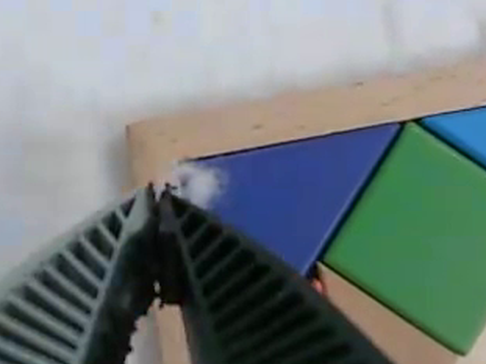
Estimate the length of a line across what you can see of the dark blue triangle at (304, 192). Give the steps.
True span ≈ 2.4 cm
Edge pixels: (294, 142), (317, 257)
Span in the image = √((317 − 294)² + (257 − 142)²) = 117 px
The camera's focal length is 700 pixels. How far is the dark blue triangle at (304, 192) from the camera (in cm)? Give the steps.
Depth = focal length × true span ÷ span in the image = 700 × 2.4 ÷ 117 = 14.4 cm
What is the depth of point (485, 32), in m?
0.163
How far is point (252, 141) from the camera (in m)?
0.151
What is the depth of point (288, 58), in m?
0.160
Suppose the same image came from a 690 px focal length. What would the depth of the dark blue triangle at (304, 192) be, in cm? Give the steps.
Depth = focal length × true span ÷ span in the image = 690 × 2.4 ÷ 117 = 14.2 cm
